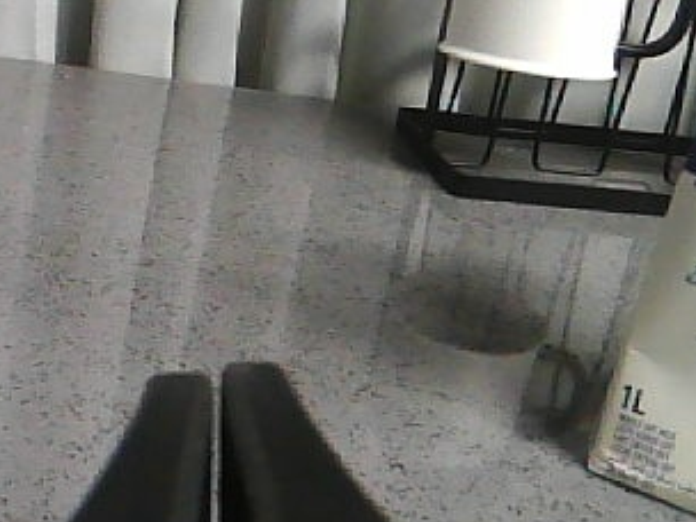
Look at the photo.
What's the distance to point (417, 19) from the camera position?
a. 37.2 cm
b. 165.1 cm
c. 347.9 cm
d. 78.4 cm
d

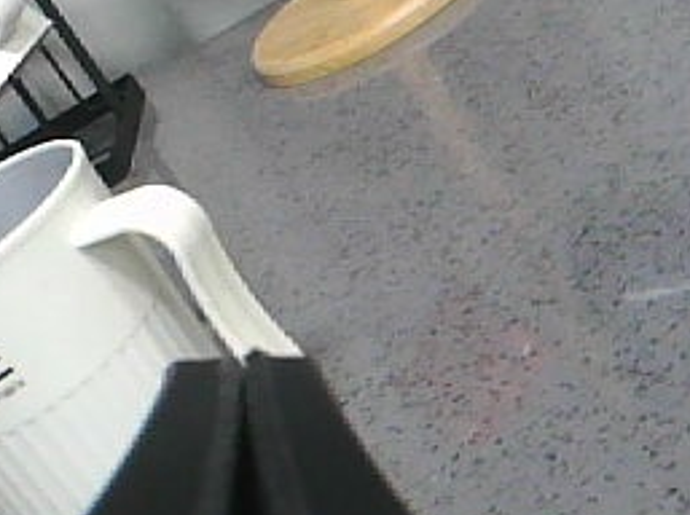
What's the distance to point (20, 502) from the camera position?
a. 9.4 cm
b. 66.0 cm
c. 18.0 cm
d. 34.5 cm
d

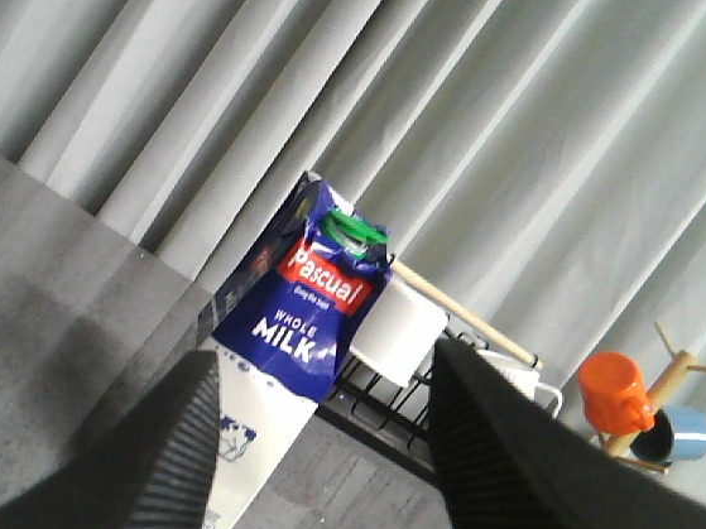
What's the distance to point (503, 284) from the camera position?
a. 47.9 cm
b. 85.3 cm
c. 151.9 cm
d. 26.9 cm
b

